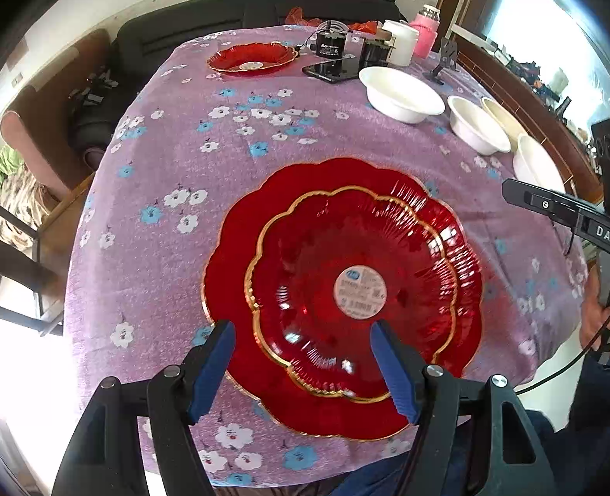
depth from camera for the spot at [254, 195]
16.7 cm
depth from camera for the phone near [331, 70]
33.3 cm
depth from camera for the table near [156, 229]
19.2 cm
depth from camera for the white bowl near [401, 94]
31.3 cm
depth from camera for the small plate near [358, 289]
18.9 cm
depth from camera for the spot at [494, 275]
20.1 cm
